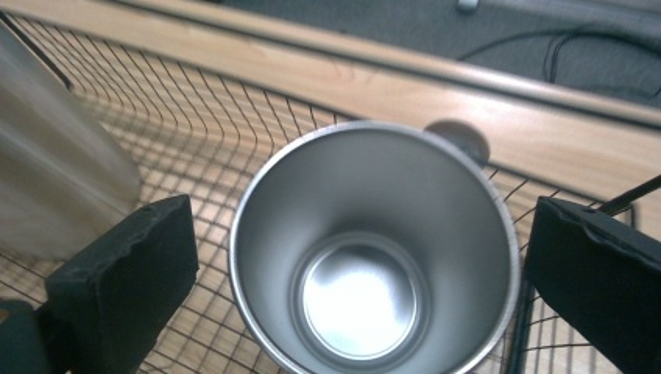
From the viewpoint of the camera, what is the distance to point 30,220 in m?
0.17

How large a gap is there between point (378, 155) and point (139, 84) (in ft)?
0.81

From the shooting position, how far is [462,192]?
0.12 meters

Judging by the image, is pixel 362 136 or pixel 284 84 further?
pixel 284 84

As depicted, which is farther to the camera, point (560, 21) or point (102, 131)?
point (560, 21)

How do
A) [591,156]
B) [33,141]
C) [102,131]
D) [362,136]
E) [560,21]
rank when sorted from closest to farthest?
[362,136] < [33,141] < [102,131] < [591,156] < [560,21]

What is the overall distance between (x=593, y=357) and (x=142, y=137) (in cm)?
31.4

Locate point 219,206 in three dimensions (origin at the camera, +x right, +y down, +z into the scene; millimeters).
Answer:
(-73, 13, 223)

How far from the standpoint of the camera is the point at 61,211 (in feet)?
0.59

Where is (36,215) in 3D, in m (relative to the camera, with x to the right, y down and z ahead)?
(-0.151, 0.015, 0.173)

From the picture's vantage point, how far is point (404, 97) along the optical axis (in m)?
0.26

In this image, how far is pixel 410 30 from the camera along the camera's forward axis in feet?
4.21

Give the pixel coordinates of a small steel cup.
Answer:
(367, 257)

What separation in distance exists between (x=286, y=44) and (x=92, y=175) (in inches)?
7.35

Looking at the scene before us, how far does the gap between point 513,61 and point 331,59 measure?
1.19 meters

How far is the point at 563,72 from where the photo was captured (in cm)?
117.4

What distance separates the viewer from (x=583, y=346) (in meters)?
0.17

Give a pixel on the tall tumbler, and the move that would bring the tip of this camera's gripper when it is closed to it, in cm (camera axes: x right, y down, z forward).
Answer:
[55,178], offset (-14.7, -1.1, 5.7)

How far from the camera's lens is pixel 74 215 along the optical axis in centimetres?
18.7
